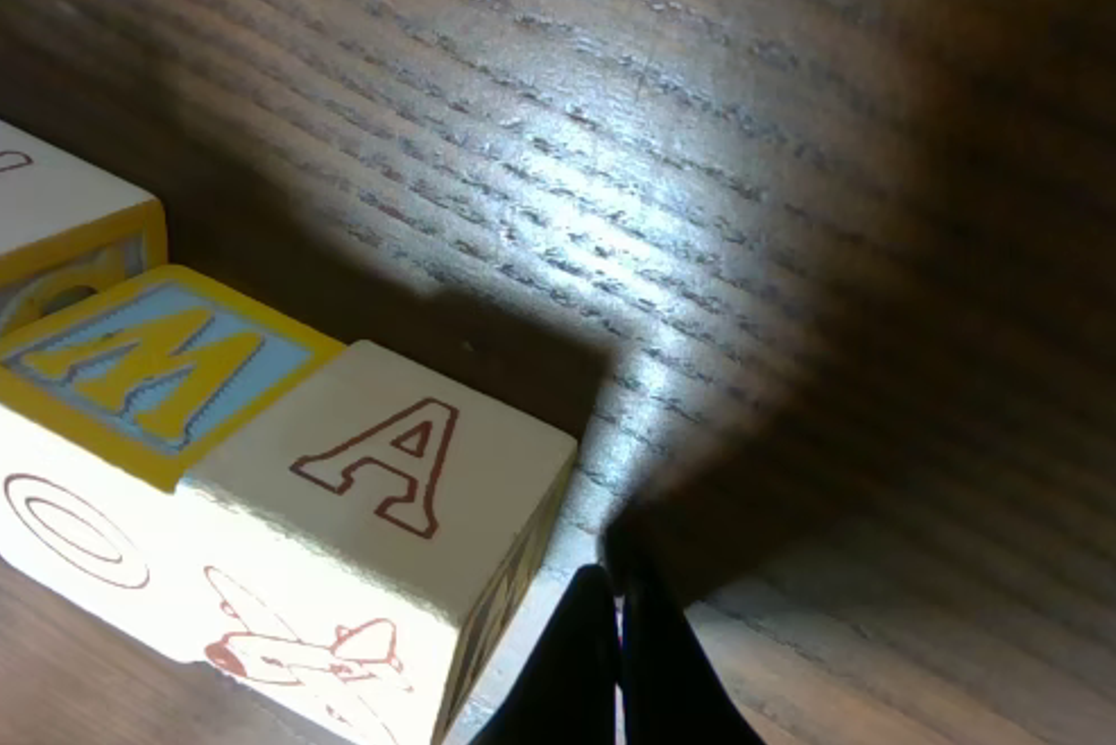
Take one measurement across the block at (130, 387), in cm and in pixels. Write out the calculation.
Physical size ≈ 4.1 cm
Opposite edges: (43, 582), (185, 268)
Size in pixels = √((185 − 43)² + (582 − 268)²) = 345 px
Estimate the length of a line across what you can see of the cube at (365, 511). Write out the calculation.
Physical size ≈ 3.9 cm
Opposite edges: (270, 694), (438, 373)
Size in pixels = √((438 − 270)² + (694 − 373)²) = 362 px
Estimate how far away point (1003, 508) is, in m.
0.073
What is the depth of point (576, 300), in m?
0.078
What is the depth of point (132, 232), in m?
0.089
